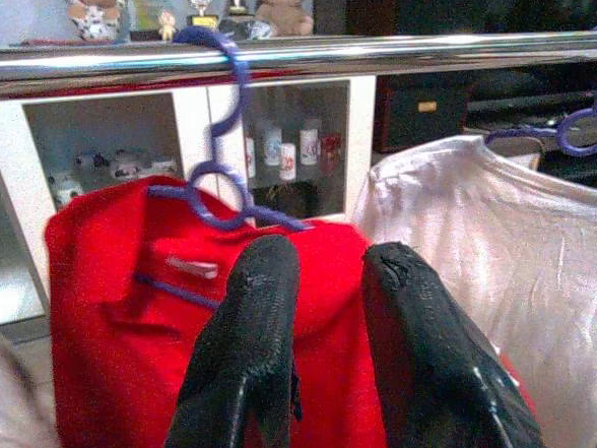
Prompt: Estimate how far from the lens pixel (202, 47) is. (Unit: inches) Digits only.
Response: 7.1

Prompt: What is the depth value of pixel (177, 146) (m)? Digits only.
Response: 0.861

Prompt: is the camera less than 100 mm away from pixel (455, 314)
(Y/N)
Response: Y

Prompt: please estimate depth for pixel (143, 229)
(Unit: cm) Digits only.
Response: 26.0

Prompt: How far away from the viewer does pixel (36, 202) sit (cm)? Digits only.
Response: 79.5

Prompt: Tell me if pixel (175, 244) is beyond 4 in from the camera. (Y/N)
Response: Y

